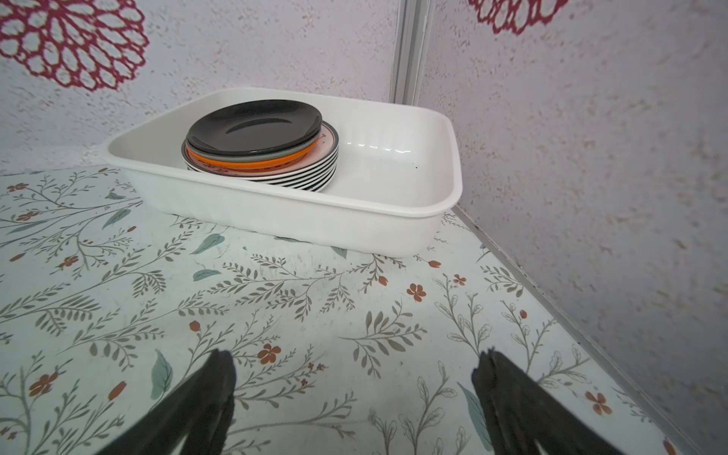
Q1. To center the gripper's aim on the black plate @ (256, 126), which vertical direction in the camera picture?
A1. up

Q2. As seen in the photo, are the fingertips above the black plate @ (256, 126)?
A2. no

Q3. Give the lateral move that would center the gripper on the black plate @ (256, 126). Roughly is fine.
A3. left 128 millimeters

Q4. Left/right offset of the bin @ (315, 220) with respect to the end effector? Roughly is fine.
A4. left 39 millimeters

